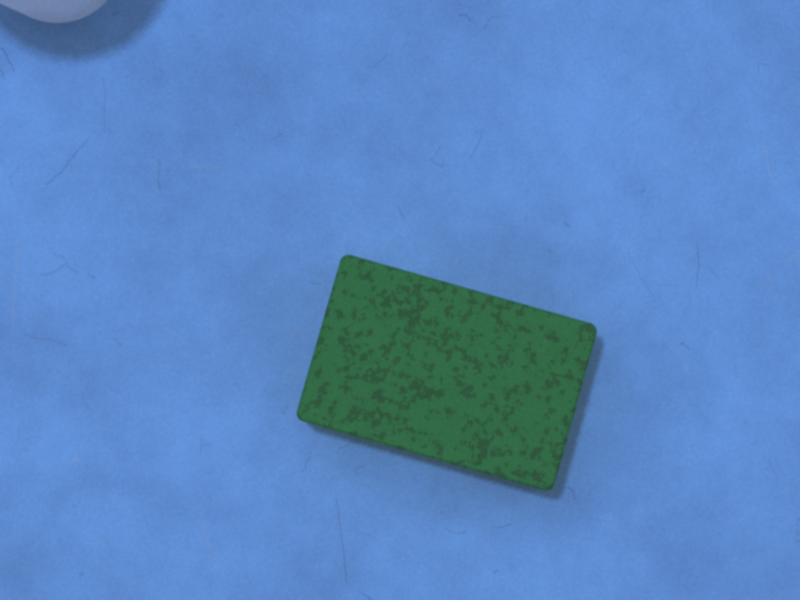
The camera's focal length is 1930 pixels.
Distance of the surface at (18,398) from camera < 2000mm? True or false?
True.

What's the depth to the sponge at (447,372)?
That's 742mm.

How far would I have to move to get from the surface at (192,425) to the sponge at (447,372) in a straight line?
About 109mm apart.

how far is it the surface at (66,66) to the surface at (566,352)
Roughly 235mm in a straight line.

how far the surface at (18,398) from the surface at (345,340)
That's roughly 139mm.

